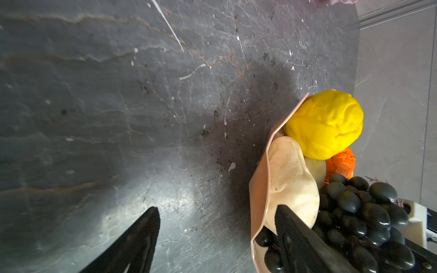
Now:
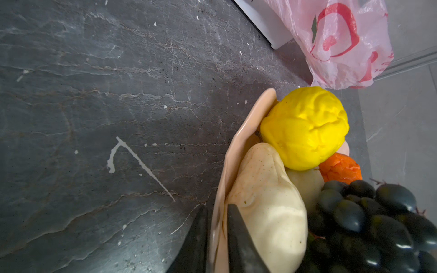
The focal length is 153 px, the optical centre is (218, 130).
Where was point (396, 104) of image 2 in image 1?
[392, 49]
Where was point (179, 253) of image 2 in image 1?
on the gripper
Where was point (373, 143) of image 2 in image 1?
[360, 89]
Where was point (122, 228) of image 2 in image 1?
[134, 50]
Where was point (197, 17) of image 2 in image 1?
out of view
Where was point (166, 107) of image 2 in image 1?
out of view
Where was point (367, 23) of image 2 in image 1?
out of view
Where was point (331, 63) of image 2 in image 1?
out of view
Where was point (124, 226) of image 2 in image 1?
[136, 49]
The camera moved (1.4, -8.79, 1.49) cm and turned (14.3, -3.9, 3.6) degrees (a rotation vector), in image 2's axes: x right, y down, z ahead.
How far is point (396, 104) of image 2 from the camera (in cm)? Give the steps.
Match in image 1: (392, 49)
Lens distortion: small, but non-square pixels can throw off triangulation
Estimated depth: about 56.1 cm
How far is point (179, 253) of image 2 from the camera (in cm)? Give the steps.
Match in image 1: it moves with the camera, so can't triangulate
Estimated depth: about 6.7 cm
